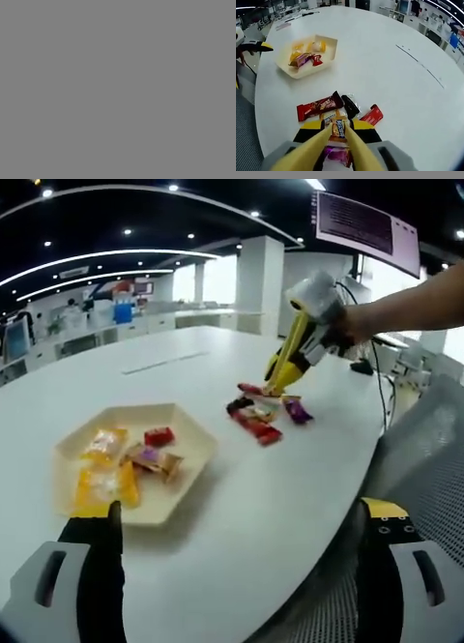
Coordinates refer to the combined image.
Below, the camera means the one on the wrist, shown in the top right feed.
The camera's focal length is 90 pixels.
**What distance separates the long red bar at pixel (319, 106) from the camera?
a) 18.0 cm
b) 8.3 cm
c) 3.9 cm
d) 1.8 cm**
a

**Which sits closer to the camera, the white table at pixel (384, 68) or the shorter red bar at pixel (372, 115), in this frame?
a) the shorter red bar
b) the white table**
a

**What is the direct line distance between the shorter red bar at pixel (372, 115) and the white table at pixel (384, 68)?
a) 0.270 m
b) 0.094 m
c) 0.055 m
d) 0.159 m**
d

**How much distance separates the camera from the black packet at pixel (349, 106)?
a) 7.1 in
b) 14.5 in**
a

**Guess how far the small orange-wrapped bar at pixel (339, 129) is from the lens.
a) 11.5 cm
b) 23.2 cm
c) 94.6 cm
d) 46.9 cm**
a

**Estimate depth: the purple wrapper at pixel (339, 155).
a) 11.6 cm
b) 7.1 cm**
a

